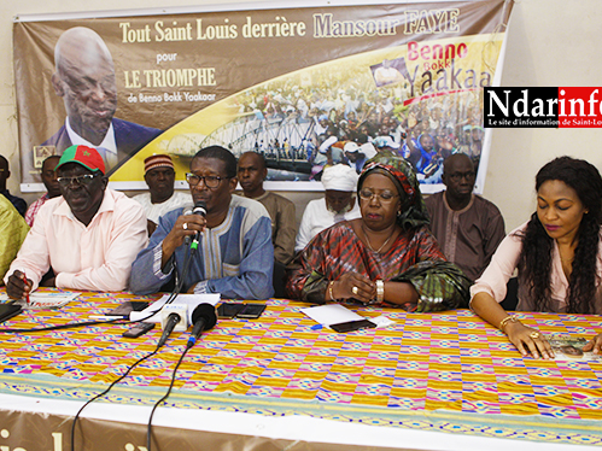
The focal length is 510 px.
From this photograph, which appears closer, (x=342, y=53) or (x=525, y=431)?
(x=525, y=431)

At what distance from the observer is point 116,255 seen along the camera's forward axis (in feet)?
8.63

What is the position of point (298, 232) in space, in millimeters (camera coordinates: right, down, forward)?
(-24, 59, 4537)

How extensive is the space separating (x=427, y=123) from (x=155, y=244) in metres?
2.72

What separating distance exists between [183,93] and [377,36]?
178 centimetres

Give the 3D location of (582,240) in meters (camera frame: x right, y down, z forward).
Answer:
(1.27, 0.07, 2.36)

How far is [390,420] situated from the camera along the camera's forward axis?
1.26 m

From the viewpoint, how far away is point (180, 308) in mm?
1883

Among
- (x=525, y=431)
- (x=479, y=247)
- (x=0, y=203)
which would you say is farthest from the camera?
(x=479, y=247)

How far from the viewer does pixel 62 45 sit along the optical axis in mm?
4680

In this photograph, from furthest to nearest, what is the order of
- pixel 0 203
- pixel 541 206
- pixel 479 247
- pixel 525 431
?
pixel 479 247, pixel 0 203, pixel 541 206, pixel 525 431

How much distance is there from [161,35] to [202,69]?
0.48 metres

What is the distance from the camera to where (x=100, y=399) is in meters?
1.36

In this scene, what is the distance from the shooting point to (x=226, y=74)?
4570mm

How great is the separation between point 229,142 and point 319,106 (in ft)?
2.85

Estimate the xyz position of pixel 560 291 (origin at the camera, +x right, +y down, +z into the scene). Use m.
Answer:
(1.22, 0.31, 2.44)

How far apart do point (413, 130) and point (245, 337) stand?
3.02m

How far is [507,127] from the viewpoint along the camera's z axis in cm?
460

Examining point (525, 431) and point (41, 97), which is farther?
point (41, 97)

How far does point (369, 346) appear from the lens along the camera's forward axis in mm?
1796

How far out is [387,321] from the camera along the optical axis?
209 cm

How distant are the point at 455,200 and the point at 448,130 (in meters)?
0.61
